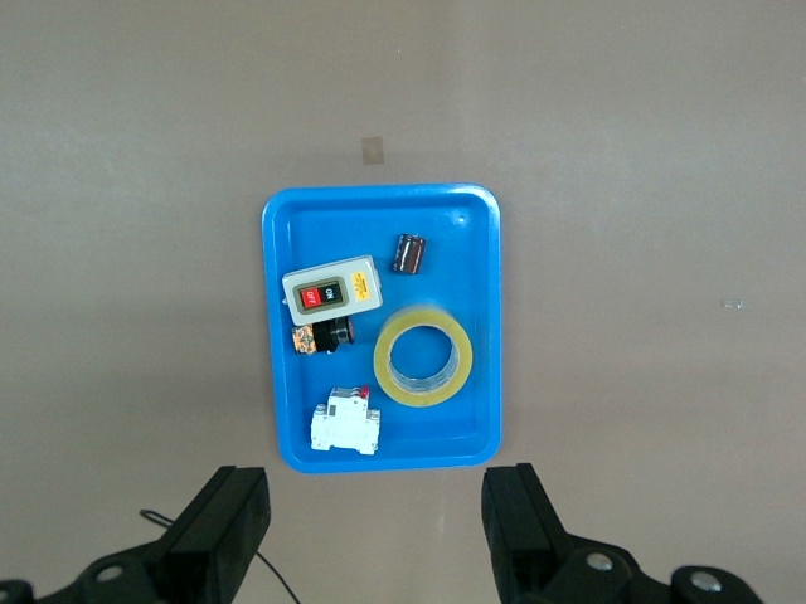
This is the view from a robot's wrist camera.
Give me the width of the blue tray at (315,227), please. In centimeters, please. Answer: 26.3 centimeters
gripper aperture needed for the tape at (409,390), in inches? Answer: About 4.3 inches, judging by the image.
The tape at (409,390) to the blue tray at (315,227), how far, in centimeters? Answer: About 21.7 centimeters.
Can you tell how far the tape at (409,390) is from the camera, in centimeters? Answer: 55.8 centimeters or so.
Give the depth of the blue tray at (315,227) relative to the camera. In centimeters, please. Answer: Depth: 56.4 centimeters.
